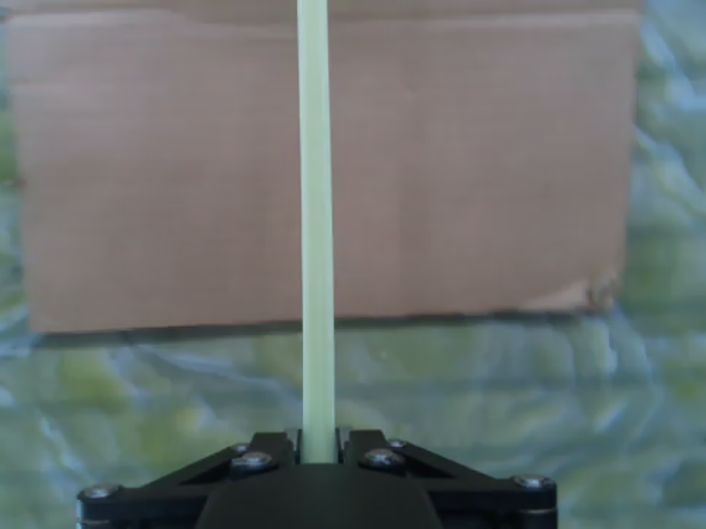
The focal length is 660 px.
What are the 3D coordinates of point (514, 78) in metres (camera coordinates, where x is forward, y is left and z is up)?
(0.302, -0.072, 0.084)

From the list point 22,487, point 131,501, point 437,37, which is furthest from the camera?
point 22,487

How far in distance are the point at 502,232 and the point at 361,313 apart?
7.7 centimetres

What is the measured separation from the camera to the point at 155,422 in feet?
1.13

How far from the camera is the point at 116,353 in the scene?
335mm

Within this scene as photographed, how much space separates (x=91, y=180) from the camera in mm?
304

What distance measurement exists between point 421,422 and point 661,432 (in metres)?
0.13

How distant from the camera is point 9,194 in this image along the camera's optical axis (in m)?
0.31

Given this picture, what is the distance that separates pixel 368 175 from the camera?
1.013 feet

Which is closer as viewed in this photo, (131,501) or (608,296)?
(131,501)

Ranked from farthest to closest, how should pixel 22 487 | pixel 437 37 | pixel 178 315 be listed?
pixel 22 487 → pixel 178 315 → pixel 437 37

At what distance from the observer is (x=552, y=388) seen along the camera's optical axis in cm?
34.9

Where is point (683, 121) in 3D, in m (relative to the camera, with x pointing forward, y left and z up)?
(0.318, -0.154, 0.067)

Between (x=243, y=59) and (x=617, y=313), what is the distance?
220 mm

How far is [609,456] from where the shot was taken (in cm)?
36.0

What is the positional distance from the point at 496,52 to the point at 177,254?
17.3 centimetres

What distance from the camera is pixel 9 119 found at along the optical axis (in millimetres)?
305

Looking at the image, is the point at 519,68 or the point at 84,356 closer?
the point at 519,68

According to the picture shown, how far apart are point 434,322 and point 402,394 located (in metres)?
0.04

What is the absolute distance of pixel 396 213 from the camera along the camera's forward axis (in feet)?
1.03

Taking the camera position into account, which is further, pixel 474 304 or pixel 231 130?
pixel 474 304

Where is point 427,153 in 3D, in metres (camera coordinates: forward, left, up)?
(0.308, -0.034, 0.051)

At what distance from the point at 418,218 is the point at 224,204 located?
9.1 cm
